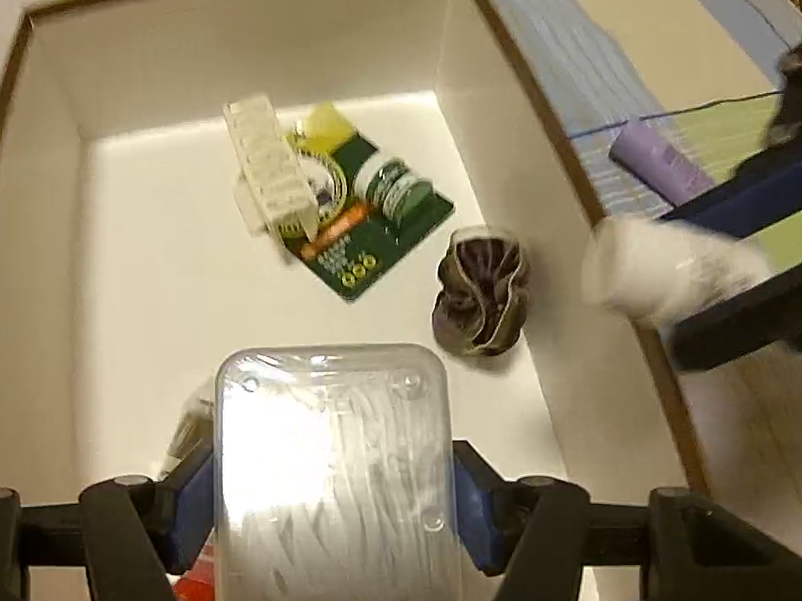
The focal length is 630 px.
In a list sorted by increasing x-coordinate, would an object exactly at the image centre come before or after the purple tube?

Before

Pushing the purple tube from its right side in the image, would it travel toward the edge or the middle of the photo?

The middle

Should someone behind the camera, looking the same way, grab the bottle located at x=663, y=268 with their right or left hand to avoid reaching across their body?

Right

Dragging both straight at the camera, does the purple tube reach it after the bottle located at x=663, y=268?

Yes

